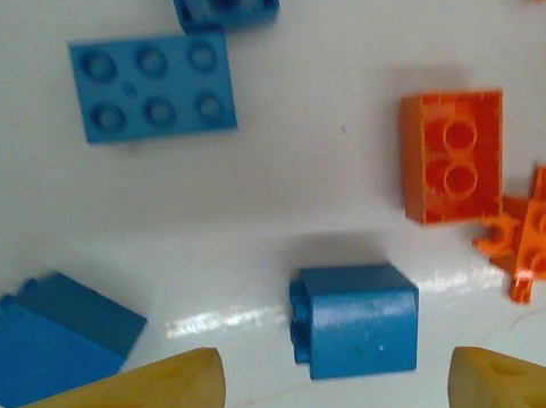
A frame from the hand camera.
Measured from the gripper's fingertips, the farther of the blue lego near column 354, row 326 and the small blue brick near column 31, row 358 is the small blue brick.
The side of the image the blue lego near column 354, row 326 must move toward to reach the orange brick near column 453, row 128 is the right.
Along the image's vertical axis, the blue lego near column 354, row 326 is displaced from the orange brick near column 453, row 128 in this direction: down.
